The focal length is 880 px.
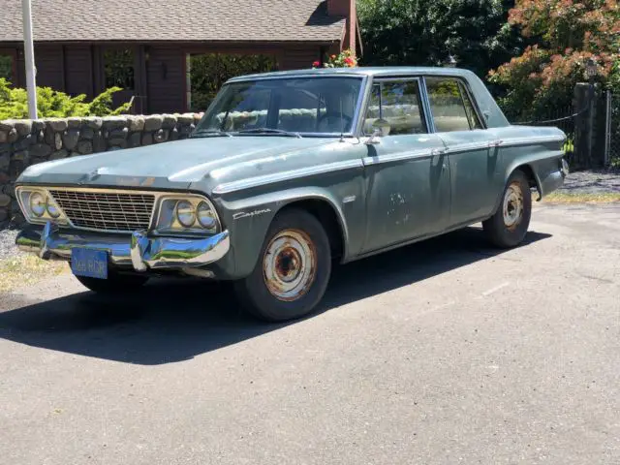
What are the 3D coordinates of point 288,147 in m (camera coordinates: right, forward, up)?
(-0.15, 6.07, 0.58)

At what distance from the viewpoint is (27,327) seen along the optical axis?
5938 millimetres

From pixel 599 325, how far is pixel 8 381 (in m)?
3.64

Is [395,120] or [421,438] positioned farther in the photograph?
[395,120]

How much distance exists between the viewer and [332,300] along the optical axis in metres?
6.54

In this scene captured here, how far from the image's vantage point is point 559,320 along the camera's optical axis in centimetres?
584

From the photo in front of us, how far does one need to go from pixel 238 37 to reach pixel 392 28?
955 cm

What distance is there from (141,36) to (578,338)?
17.7 m

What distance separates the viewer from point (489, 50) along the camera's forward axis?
28.5 meters

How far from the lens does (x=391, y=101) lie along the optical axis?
22.9ft

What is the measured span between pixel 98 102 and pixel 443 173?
29.6 feet

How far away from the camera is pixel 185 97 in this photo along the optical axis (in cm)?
2277

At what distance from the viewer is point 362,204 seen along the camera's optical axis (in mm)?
6359

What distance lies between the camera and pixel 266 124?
678 cm

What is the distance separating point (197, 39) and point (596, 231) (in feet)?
45.5

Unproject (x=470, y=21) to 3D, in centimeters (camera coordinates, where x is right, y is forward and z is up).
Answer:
(522, 2878, 686)

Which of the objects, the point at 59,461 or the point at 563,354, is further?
the point at 563,354

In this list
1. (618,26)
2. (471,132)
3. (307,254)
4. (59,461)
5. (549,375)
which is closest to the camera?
(59,461)

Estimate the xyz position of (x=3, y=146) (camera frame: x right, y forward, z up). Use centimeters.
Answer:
(-311, 896, 87)

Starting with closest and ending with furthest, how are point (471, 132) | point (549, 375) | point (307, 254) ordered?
point (549, 375) < point (307, 254) < point (471, 132)

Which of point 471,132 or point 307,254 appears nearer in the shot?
point 307,254

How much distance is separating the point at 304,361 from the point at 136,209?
4.96ft

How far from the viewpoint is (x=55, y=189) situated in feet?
19.7
